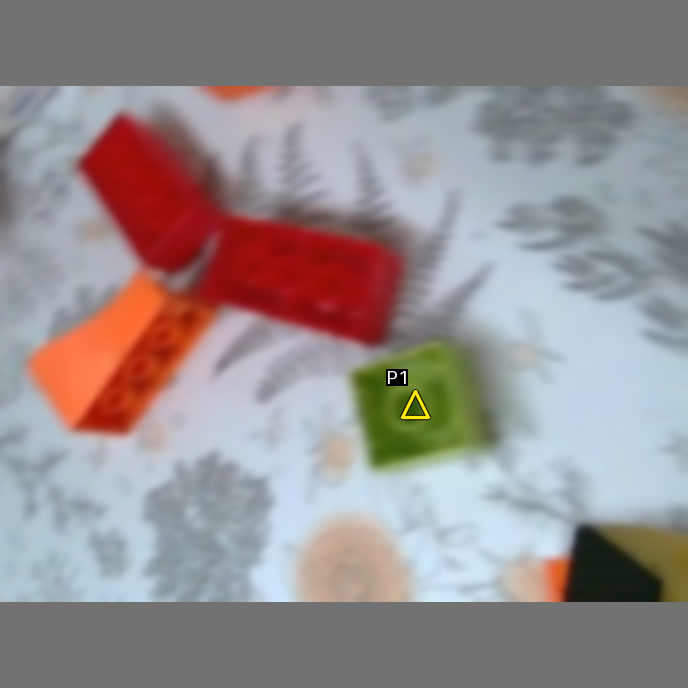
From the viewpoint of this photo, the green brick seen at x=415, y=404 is 9.6 inches away.
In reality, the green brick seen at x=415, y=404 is 1.5 inches wide.
